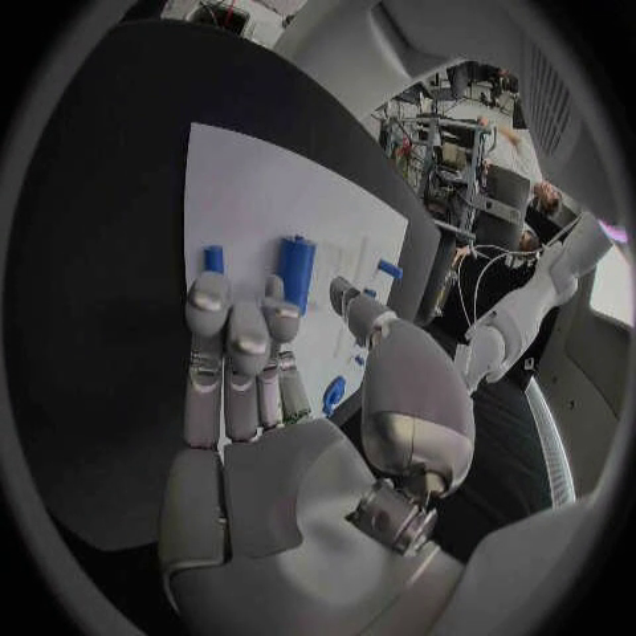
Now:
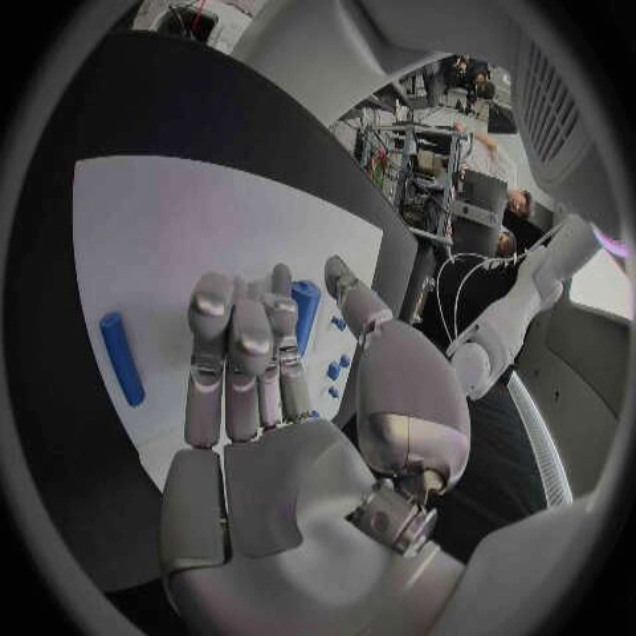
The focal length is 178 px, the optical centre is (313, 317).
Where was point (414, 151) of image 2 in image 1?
[438, 144]
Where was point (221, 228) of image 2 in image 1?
[285, 205]
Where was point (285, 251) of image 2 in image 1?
[329, 228]
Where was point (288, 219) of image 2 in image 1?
[332, 203]
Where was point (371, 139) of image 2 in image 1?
[396, 131]
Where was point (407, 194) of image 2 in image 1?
[431, 186]
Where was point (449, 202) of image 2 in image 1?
[473, 195]
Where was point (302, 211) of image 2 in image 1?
[343, 197]
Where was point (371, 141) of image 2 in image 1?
[396, 132]
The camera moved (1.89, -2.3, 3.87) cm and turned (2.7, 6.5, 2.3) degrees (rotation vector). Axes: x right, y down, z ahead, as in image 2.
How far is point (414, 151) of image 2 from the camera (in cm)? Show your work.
Same point in image 1: (438, 144)
Lens distortion: too large to triangulate
Depth ~ 93.6 cm
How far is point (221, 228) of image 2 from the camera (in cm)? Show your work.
Same point in image 1: (285, 205)
Lens distortion: too large to triangulate
Depth ~ 11.0 cm
